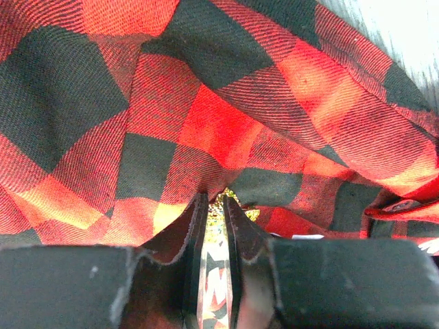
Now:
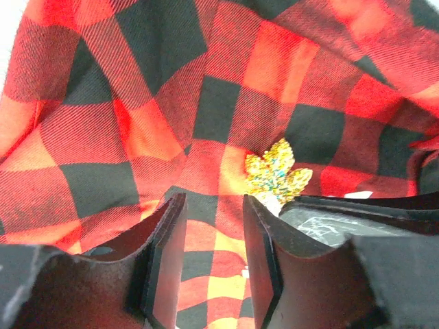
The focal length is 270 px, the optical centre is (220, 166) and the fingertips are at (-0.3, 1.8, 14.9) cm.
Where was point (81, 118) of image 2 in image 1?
out of view
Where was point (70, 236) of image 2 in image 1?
out of view
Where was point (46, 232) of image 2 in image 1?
out of view
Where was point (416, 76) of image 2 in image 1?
[381, 167]
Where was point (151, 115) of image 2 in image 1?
[50, 192]
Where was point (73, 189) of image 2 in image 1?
out of view
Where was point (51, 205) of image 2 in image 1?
out of view
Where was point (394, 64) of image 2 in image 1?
[358, 155]
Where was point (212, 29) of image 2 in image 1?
[134, 83]
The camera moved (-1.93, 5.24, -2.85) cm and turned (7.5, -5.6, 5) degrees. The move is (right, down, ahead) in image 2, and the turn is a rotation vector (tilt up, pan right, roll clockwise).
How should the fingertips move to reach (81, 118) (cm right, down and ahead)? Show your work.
Match in image 1: out of view, so can't triangulate
Estimated depth ≈ 13.5 cm
Right of the camera = (x − centre x) × depth / focal length = (81 − 220) × 13.5 / 270 = -7.0 cm
Down from the camera = (y − centre y) × depth / focal length = (118 − 166) × 13.5 / 270 = -2.4 cm
From the fingertips = (right, down, depth) − fingertips = (-7.0, -2.4, 13.5) − (-0.3, 1.8, 14.9) = (-6.7, -4.2, -1.4) cm
Between the fingers? no
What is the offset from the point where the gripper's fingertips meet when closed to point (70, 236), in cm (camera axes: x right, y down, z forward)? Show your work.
Match in image 1: out of view, so can't triangulate
Estimated depth ≈ 16.8 cm
Right of the camera = (x − centre x) × depth / focal length = (70 − 220) × 16.8 / 270 = -9.3 cm
Down from the camera = (y − centre y) × depth / focal length = (236 − 166) × 16.8 / 270 = 4.4 cm
From the fingertips = (right, down, depth) − fingertips = (-9.3, 4.4, 16.8) − (-0.3, 1.8, 14.9) = (-9.0, 2.6, 1.9) cm
Between the fingers? no
